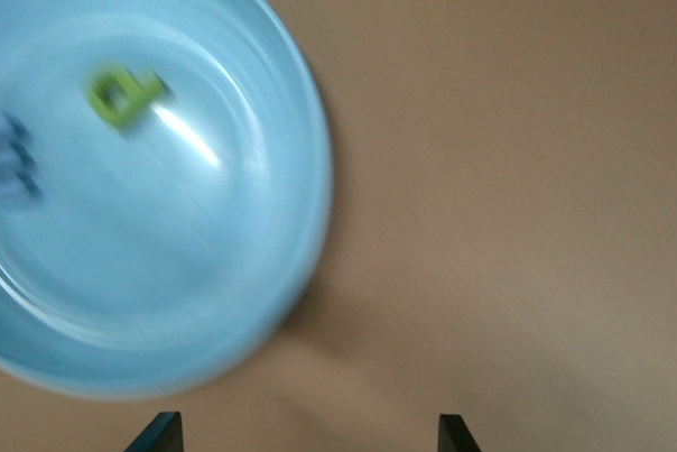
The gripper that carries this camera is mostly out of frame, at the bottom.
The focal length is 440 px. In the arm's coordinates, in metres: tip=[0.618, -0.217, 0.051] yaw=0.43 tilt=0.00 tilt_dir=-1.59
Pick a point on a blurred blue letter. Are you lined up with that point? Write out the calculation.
Blurred blue letter: at (7, 159)
Where the gripper would land: (317, 388)
Error right in the image: about -0.141 m
Error up in the image: about 0.114 m
Image right, in the arm's axes = (cos(yaw), sin(yaw)) = (cos(0.43), sin(0.43)) = (0.909, 0.417)
Image up, in the arm's axes = (-sin(yaw), cos(yaw)) = (-0.417, 0.909)
Move = error right * image right + error up * image up = -0.141 * (0.909, 0.417) + 0.114 * (-0.417, 0.909) = (-0.176, 0.045) m
Target = tip + move = (0.618, -0.217) + (-0.176, 0.045) = (0.442, -0.172) m
Length of the move = sqrt((-0.176)^2 + 0.045^2) = 0.182 m
Lined up (within 0.02 m)? 0.182 >= 0.02, so no
